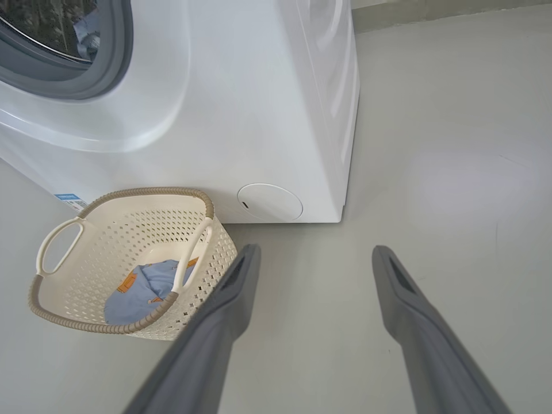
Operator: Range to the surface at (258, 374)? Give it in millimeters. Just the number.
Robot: 397
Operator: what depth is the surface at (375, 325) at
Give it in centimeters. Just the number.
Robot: 37.8
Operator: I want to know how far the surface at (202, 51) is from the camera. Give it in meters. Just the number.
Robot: 0.274
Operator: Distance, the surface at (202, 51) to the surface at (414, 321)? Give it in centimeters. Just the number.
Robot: 29.0
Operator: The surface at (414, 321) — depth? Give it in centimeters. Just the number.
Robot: 6.8
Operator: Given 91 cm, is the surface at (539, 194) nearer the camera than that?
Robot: yes
